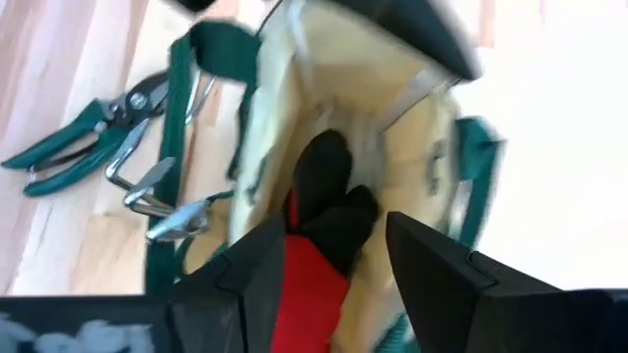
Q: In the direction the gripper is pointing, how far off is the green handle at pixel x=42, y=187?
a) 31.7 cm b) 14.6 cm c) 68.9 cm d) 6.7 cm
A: b
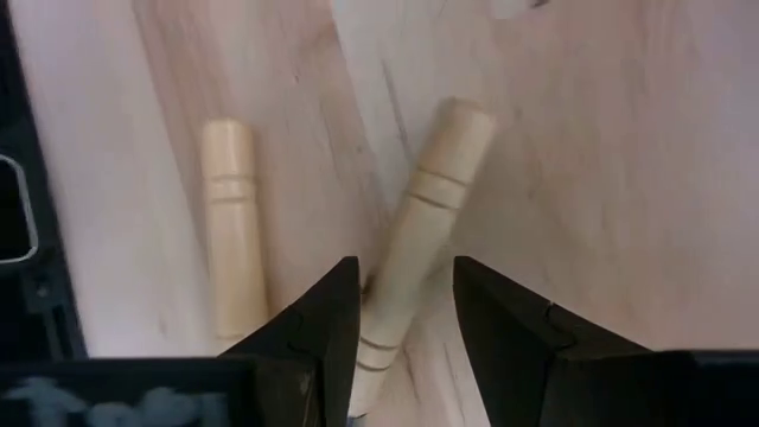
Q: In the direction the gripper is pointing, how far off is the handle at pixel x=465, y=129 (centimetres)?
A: 1.5 cm
